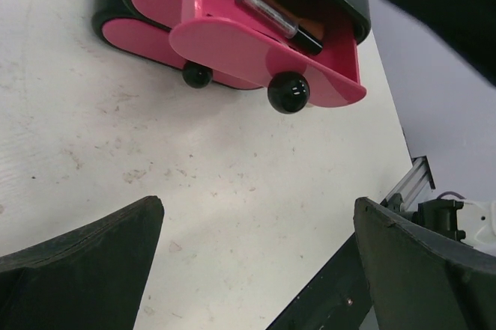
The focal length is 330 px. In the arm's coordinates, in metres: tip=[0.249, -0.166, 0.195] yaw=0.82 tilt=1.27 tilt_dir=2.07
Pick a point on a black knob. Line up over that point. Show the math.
Black knob: at (288, 88)
Spot straight below the gripper: (106, 222)
Gap right in the picture ≈ 0.052 m
Gap up in the picture ≈ 0.087 m
Picture right, in the arm's axes = (cos(yaw), sin(yaw)) = (cos(0.82), sin(0.82)) = (0.682, 0.731)
Picture up, in the arm's axes = (-sin(yaw), cos(yaw)) = (-0.731, 0.682)
Move = gap right × picture right + gap up × picture up = 0.052 × (0.682, 0.731) + 0.087 × (-0.731, 0.682) = (-0.028, 0.097) m
Target = tip + move = (0.249, -0.166) + (-0.028, 0.097) = (0.221, -0.069) m
Distance to move = √((-0.028)² + 0.097²) = 0.101 m
Already lined up (within 0.02 m)? 0.101 ≥ 0.02, so no
